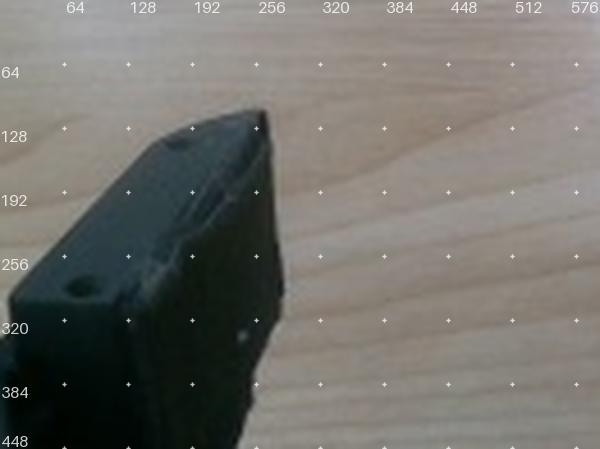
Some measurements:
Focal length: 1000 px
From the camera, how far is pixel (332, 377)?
The camera is 0.165 m from pixel (332, 377).
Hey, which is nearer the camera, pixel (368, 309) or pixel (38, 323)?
The closer one is pixel (38, 323).
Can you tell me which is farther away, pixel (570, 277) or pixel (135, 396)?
I'd go with pixel (570, 277).
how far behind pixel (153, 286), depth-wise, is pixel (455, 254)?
Roughly 0.099 m.
